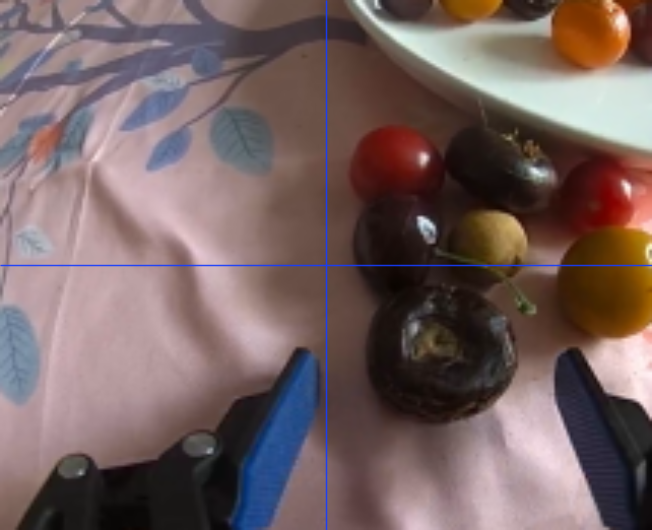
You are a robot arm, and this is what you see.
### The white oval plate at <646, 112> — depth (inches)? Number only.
6.8

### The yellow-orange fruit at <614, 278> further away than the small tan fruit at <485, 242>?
no

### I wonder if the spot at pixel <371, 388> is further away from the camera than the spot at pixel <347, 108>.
no

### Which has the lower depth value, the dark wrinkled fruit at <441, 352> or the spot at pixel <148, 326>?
dark wrinkled fruit at <441, 352>

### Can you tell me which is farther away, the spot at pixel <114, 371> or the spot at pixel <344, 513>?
spot at pixel <114, 371>

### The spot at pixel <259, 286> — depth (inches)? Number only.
6.0

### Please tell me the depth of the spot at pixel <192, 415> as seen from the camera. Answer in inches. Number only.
5.2

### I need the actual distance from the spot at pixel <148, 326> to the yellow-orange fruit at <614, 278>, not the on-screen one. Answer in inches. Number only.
5.7

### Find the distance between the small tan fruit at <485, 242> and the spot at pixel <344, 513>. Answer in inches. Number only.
3.5

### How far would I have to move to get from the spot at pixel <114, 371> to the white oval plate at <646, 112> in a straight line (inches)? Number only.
9.9

